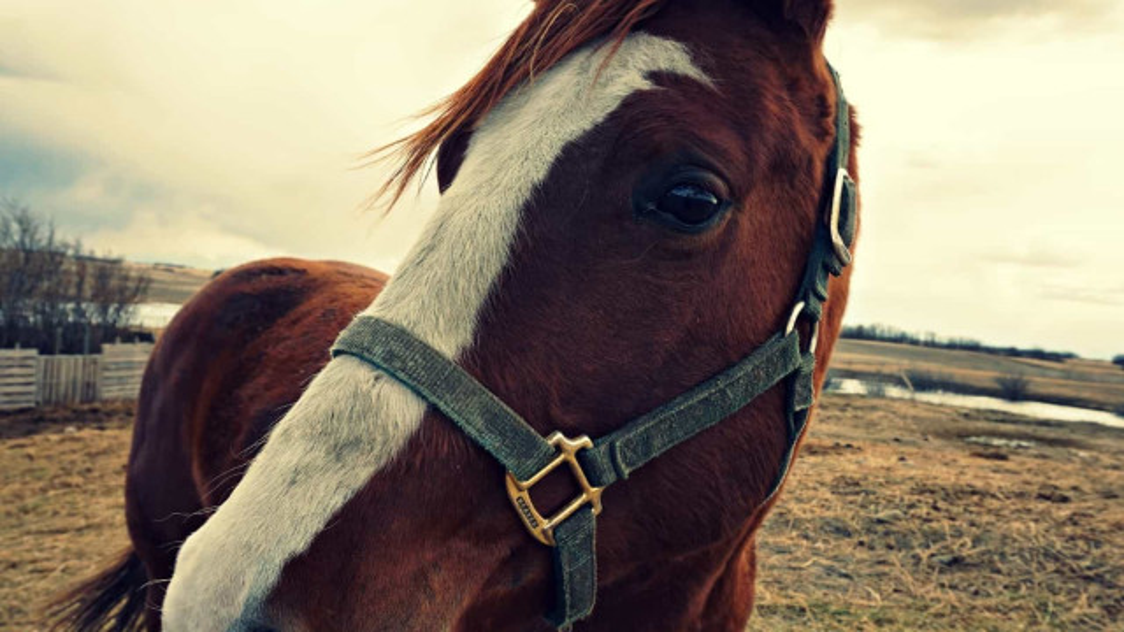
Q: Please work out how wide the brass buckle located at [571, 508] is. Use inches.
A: 2.0 in
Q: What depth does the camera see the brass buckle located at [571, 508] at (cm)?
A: 40.5 cm
